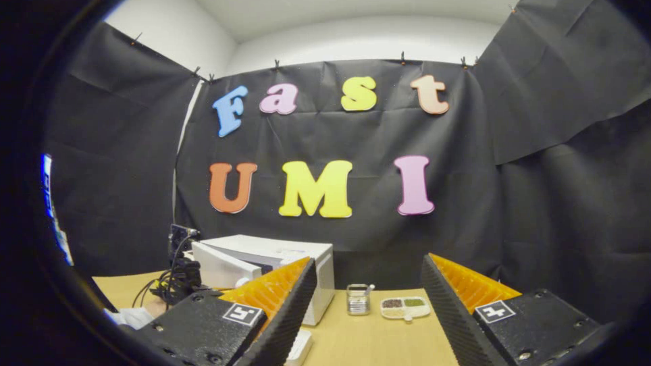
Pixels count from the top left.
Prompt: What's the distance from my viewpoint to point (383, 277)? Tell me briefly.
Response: Point (383, 277) lies at roughly 86.0 centimeters from the camera.

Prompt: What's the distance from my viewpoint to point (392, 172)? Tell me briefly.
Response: Point (392, 172) lies at roughly 93.3 centimeters from the camera.

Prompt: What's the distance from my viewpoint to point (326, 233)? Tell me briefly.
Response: Point (326, 233) lies at roughly 96.3 centimeters from the camera.

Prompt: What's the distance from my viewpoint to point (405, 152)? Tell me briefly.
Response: Point (405, 152) lies at roughly 93.6 centimeters from the camera.

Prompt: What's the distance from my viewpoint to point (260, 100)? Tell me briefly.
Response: Point (260, 100) lies at roughly 116.7 centimeters from the camera.

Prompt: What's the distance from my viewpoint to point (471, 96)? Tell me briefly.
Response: Point (471, 96) lies at roughly 88.4 centimeters from the camera.

